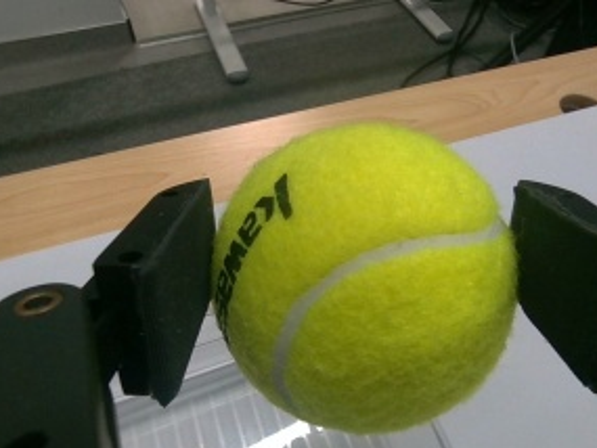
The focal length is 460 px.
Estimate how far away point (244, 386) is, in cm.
25.1
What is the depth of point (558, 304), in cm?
9.0
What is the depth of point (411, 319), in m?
0.069
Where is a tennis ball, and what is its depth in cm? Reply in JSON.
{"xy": [365, 250], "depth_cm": 6.6}
